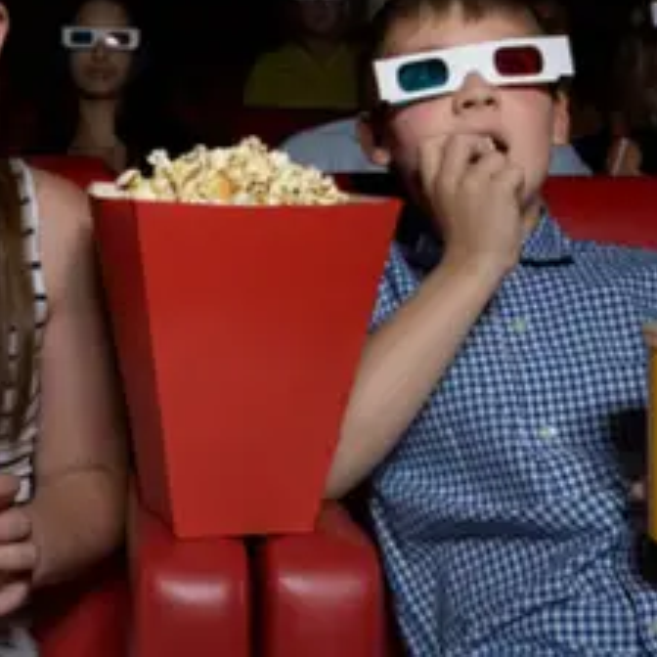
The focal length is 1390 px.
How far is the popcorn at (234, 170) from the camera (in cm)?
117.8
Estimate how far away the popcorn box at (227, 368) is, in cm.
114.6
